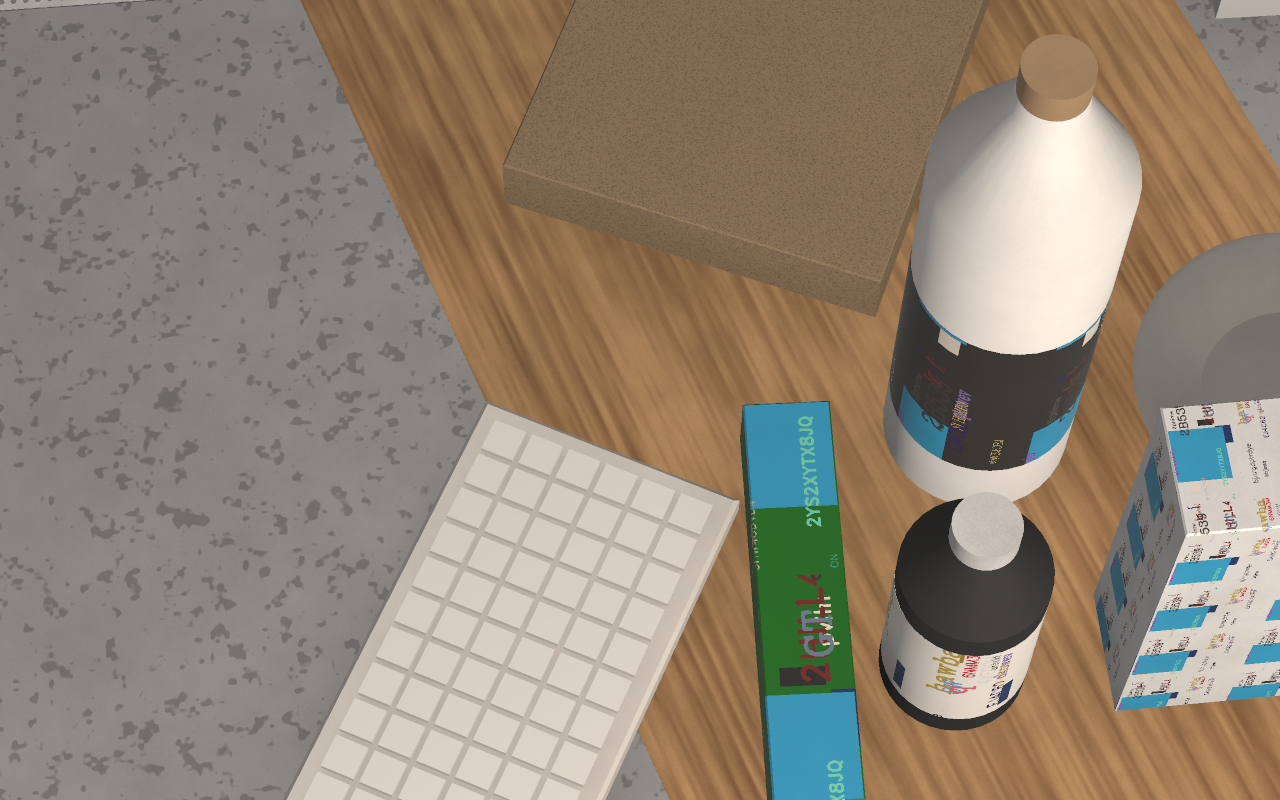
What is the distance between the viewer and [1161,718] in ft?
4.57

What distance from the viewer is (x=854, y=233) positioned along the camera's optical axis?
146.2 centimetres

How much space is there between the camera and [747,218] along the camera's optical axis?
1466mm

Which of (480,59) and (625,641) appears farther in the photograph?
(480,59)

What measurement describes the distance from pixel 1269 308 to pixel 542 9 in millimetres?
395

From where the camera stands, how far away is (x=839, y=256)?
4.779ft

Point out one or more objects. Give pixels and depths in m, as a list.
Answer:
- bottle (1009, 277): 1.243 m

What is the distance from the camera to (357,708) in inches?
54.06

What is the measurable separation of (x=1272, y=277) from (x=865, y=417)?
21.1 centimetres

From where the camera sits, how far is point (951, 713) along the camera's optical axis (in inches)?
53.90

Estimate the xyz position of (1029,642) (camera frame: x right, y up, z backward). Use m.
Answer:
(0.168, -0.105, -1.322)

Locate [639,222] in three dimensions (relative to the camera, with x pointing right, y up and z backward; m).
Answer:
(0.000, 0.086, -1.481)

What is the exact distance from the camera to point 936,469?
4.647ft

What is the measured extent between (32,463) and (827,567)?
0.38 metres

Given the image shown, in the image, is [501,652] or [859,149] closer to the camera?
[501,652]

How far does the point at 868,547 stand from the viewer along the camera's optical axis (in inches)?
56.25

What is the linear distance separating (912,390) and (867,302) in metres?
0.11
